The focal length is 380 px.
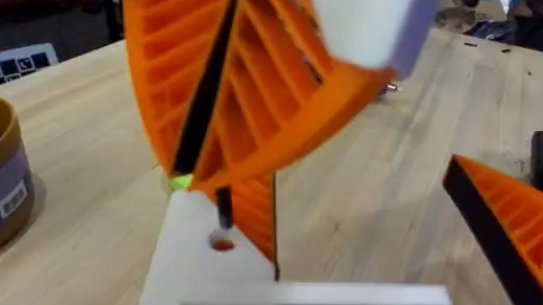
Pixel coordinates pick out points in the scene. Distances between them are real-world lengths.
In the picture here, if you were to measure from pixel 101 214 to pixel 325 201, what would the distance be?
0.745ft

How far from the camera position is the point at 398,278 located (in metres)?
0.339

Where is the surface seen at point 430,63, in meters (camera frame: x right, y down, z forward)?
(0.305, -0.172, 0.733)

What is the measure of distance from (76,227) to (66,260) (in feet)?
0.122

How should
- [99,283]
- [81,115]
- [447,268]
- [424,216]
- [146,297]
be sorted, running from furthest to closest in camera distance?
[81,115] → [424,216] → [447,268] → [99,283] → [146,297]

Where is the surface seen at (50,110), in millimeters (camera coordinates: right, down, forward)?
(-300, -57, 519)

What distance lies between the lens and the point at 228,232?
13.6 centimetres

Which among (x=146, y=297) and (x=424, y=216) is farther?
(x=424, y=216)

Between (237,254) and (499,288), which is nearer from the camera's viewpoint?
(237,254)

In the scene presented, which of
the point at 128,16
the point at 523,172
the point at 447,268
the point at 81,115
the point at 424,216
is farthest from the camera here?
the point at 81,115

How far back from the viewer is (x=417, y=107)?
1.938ft

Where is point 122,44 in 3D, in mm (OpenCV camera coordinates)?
(-279, -202, 713)

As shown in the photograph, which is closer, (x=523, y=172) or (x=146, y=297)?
(x=146, y=297)

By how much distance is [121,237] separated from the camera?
1.167 feet

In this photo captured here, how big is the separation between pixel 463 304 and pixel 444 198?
13.2 cm

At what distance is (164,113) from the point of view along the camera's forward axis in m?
0.131

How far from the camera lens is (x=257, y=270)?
0.118m

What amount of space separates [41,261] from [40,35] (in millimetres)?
3336

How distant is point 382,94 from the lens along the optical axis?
0.615 meters

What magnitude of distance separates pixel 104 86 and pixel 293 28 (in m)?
0.549

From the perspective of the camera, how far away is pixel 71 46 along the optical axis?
9.472 feet

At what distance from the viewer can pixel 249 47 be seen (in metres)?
0.112

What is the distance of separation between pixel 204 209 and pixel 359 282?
226 mm
